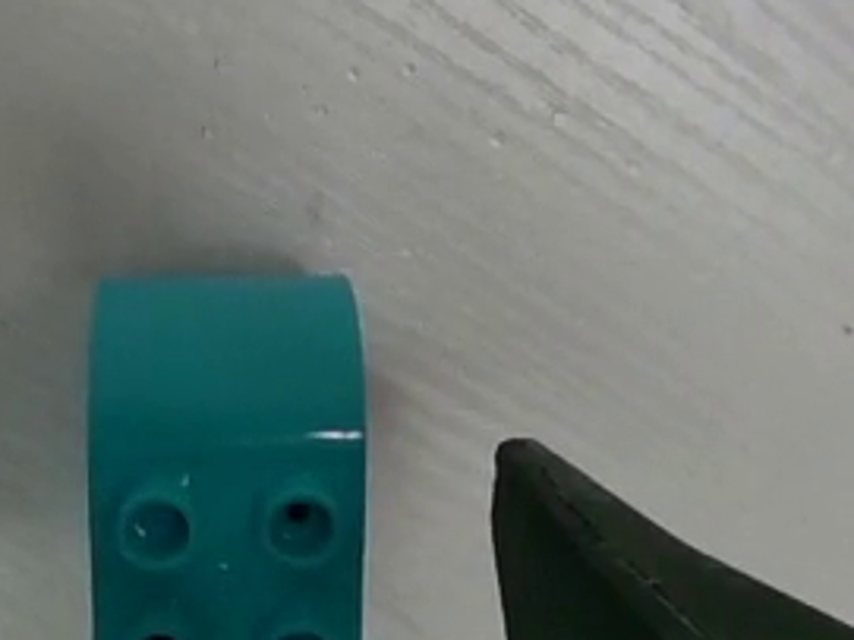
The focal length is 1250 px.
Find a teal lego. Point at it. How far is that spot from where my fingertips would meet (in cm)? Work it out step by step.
Where the fingertips would meet: at (214, 473), depth ≈ 14.9 cm
Teal lego: at (228, 379), depth ≈ 14.3 cm
Forward = object depth - fingertip depth = 14.3 - 14.9 = -0.6 cm
Right of the fingertips ≈ 0.2 cm
Down from the fingertips ≈ -1.1 cm
Total distance = √(forward² + right² + down²) = √((-0.6)² + 0.2² + (-1.1)²) = 1.3 cm
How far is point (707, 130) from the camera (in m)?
0.173
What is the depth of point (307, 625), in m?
0.141
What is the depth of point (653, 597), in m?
0.094
